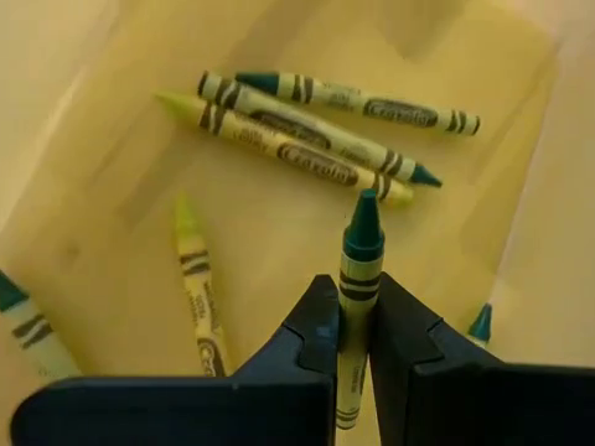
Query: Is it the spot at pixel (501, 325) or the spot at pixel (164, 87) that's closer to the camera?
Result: the spot at pixel (164, 87)
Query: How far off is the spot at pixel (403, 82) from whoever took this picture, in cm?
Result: approx. 15.3 cm
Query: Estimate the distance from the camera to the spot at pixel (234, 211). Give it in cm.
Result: approx. 13.4 cm
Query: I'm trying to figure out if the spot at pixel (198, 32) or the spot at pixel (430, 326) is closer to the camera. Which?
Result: the spot at pixel (430, 326)
